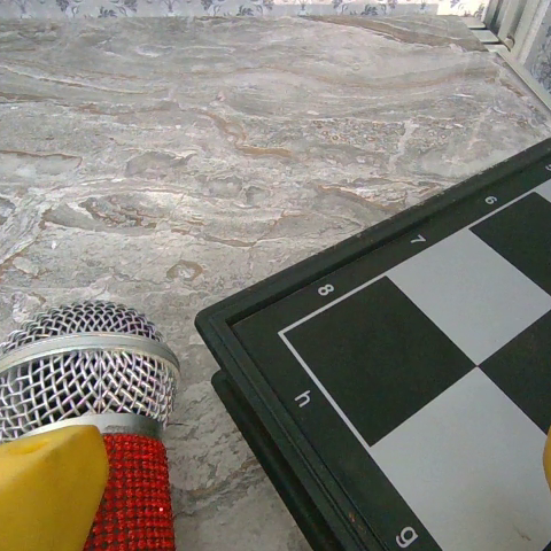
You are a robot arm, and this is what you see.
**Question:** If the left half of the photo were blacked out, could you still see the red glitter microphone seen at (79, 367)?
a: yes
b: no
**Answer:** b

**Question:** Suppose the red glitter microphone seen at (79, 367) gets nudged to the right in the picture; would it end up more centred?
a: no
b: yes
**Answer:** b

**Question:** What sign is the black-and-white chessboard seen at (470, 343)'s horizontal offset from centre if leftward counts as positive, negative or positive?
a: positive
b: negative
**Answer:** b

